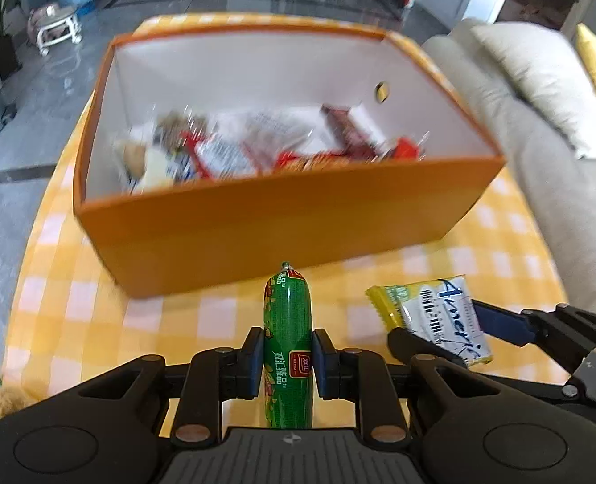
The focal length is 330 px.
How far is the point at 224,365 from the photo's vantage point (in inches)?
3.93

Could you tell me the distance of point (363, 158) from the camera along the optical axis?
0.956ft

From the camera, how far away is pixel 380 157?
28.9 centimetres

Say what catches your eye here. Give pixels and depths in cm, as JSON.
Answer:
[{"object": "orange box", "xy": [281, 228], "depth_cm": 20.2}]

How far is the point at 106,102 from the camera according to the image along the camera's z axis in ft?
0.695

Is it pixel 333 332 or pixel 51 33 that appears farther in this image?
pixel 51 33

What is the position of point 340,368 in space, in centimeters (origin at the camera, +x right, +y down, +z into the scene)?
(1.4, 4.0, 10.1)

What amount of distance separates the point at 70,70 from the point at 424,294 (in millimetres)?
1597

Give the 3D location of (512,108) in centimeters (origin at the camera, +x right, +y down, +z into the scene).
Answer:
(46.9, -29.8, 57.7)

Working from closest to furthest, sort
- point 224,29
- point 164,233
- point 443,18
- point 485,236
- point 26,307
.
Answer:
point 164,233 → point 26,307 → point 224,29 → point 485,236 → point 443,18

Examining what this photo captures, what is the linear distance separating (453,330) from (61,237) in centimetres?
31.3

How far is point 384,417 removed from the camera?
0.065 metres

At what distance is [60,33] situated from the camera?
3.771 feet

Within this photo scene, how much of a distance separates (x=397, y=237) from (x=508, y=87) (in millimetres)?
663

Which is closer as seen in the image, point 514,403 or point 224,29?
point 514,403

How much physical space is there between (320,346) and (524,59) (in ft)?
2.622

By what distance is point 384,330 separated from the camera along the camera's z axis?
0.247 meters

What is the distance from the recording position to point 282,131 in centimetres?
30.5
